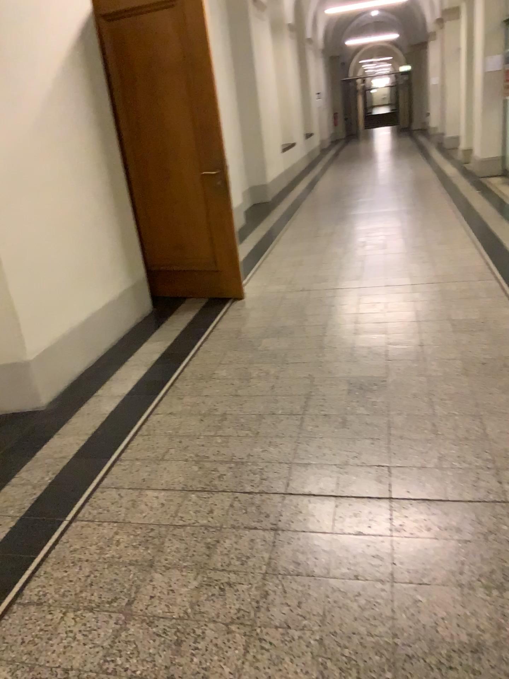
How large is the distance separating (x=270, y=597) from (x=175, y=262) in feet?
11.1

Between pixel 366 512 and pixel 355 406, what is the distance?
790 mm

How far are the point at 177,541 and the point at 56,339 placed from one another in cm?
175

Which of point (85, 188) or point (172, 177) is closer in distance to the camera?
point (85, 188)

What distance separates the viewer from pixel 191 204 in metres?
4.45

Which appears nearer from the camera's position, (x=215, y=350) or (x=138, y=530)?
(x=138, y=530)

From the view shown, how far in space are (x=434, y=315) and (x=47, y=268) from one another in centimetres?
246

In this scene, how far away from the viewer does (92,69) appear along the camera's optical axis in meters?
3.92

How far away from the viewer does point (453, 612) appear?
5.26 feet

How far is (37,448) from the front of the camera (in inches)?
108

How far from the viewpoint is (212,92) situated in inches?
163

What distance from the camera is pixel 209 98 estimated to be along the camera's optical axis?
13.6 feet

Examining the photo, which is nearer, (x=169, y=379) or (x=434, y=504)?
(x=434, y=504)

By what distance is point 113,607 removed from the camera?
1766 millimetres

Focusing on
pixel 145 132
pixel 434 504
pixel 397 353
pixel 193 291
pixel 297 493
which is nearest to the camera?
pixel 434 504

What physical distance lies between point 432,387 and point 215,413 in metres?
1.11

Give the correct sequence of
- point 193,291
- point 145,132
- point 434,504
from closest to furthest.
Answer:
point 434,504, point 145,132, point 193,291

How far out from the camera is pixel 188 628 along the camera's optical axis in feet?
5.44

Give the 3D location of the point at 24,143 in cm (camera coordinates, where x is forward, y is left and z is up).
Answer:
(308, 125, 103)

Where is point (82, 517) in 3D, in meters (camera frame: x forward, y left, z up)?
(2.20, 0.67, -0.72)

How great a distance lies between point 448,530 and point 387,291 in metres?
2.60

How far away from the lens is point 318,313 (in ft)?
13.3

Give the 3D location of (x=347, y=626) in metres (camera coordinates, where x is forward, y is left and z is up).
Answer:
(1.61, -0.27, -0.84)
